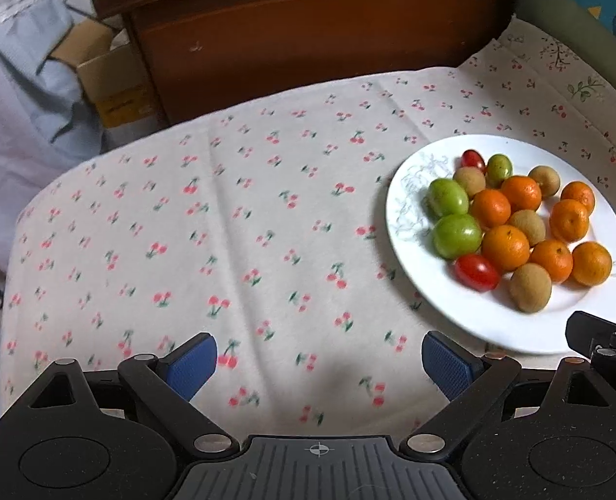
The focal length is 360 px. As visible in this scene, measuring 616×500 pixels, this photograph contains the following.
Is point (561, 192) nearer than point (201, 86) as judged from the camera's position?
Yes

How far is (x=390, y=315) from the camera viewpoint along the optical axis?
21.9 centimetres

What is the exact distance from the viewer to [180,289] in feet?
0.800

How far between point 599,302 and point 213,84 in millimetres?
431

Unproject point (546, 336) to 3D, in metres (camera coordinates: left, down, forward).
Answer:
(-0.144, 0.053, 0.182)

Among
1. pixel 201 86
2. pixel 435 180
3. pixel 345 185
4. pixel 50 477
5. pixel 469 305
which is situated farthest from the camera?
pixel 201 86

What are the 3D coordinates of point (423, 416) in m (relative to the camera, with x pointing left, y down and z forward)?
(-0.063, 0.092, 0.179)

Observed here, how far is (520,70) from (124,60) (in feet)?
1.730

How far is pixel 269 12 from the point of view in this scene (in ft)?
1.055

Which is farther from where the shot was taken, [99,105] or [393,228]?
[99,105]

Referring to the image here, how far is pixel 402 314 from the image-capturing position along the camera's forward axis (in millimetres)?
218

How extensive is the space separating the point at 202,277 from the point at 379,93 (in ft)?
0.859

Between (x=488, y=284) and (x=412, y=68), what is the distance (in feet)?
1.022

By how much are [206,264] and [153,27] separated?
26.9 centimetres

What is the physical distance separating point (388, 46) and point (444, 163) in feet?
0.627

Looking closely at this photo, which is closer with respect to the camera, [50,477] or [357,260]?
[50,477]

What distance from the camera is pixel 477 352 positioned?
7.69 inches

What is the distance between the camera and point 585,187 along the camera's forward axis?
0.223m

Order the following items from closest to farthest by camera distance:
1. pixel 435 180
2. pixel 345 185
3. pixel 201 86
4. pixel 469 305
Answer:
pixel 469 305
pixel 435 180
pixel 345 185
pixel 201 86

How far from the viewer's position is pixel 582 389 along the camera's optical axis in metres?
0.070

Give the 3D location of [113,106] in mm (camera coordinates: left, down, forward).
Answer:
(316, -230, 495)

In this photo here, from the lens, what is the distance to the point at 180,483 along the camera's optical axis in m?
0.050

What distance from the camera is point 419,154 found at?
281mm
